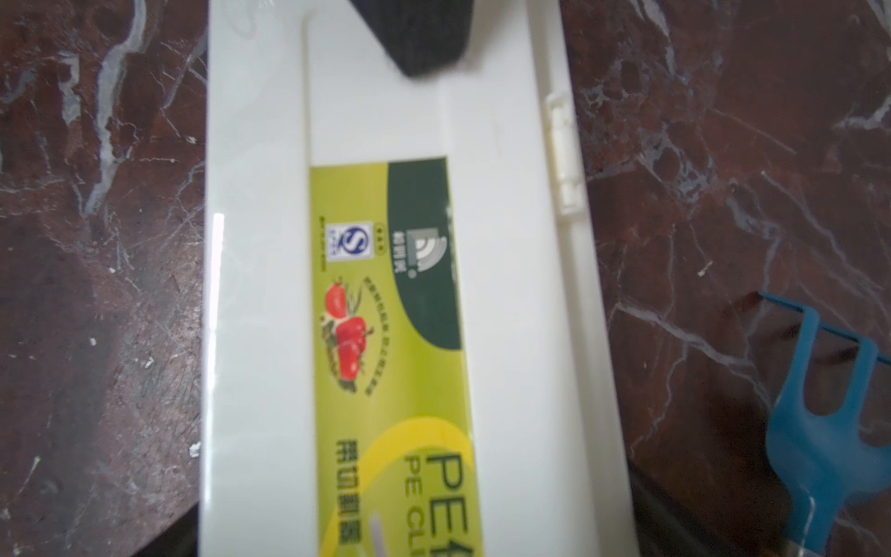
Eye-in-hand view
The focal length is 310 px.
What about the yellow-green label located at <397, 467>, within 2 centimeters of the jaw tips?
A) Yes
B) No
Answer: B
